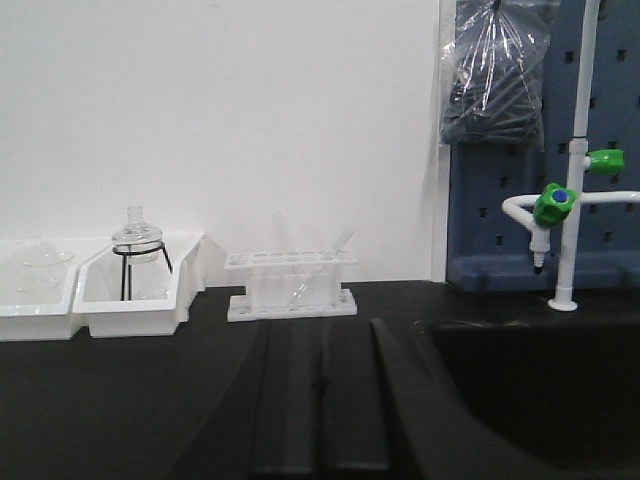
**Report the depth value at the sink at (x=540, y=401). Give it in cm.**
80.4 cm

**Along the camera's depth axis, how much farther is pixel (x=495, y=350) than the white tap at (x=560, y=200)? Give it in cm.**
19.2 cm

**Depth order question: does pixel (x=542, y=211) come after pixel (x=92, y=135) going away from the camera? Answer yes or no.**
no

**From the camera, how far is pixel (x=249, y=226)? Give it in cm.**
96.2 cm

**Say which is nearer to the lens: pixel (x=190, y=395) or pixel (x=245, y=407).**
pixel (x=245, y=407)

